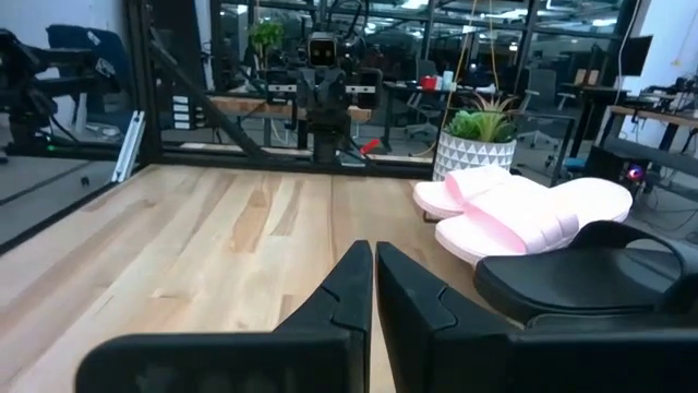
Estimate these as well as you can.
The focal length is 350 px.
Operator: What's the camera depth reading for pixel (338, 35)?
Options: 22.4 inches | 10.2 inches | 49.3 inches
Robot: 22.4 inches
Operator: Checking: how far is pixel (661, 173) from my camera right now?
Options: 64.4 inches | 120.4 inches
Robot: 120.4 inches
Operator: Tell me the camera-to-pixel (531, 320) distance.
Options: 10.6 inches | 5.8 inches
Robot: 10.6 inches
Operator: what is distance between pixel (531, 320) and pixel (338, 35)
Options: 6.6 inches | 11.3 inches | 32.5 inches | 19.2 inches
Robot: 19.2 inches
